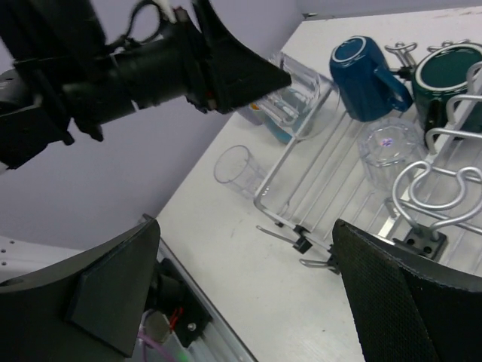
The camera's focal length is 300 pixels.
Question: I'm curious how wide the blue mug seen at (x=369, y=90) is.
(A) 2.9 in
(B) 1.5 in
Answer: (A) 2.9 in

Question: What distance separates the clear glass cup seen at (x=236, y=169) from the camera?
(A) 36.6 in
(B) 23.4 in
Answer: (B) 23.4 in

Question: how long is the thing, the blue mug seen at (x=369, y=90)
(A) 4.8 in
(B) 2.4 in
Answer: (A) 4.8 in

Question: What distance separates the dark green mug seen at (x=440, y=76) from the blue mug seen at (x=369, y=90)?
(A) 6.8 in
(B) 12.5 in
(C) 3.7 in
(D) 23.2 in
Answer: (C) 3.7 in

